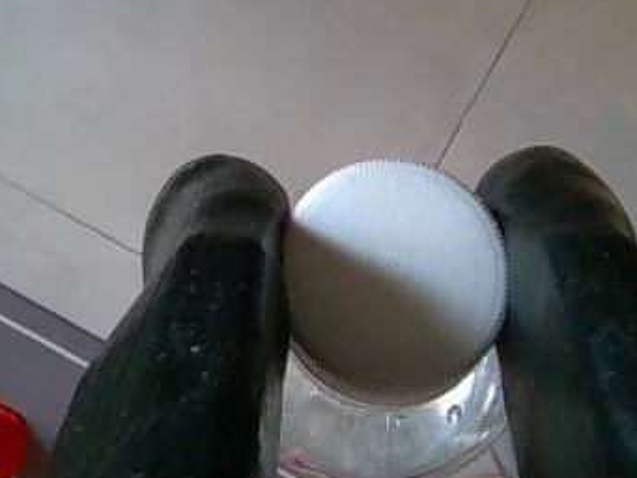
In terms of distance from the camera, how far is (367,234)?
0.084m

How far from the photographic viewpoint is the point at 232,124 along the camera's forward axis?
69.0 centimetres

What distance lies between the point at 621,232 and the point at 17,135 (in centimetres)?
72.6

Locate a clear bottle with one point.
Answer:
(398, 331)

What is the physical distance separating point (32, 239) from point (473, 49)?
0.451 metres

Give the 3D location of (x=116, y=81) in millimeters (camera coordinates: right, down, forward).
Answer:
(-186, -146, 699)

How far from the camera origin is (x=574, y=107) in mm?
638

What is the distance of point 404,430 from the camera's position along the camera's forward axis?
0.100m

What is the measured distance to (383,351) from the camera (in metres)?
0.085

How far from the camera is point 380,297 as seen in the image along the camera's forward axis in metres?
0.084

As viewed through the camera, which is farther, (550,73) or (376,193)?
(550,73)

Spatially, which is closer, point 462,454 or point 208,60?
point 462,454

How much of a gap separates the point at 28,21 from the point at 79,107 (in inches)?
3.65

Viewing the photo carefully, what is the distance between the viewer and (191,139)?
27.53 inches

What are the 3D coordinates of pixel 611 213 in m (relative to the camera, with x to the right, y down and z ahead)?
(0.033, -0.003, 0.085)

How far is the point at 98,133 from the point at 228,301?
0.683 meters

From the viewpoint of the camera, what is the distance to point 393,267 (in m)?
0.084

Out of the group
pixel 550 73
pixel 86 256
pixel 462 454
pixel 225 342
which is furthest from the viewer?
pixel 86 256
